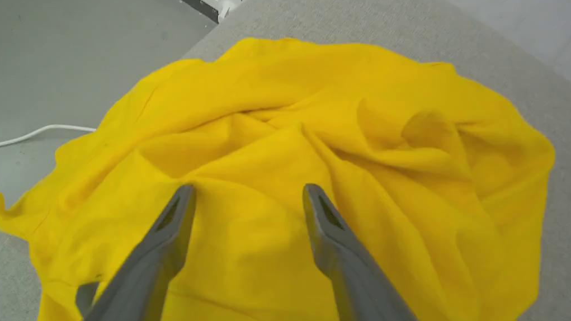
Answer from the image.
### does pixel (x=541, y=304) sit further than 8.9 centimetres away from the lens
Yes.

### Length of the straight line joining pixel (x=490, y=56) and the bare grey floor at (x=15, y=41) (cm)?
117.7 centimetres.

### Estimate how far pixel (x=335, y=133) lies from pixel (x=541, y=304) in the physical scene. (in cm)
16.8 centimetres.

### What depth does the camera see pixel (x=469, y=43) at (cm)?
29.4 centimetres.

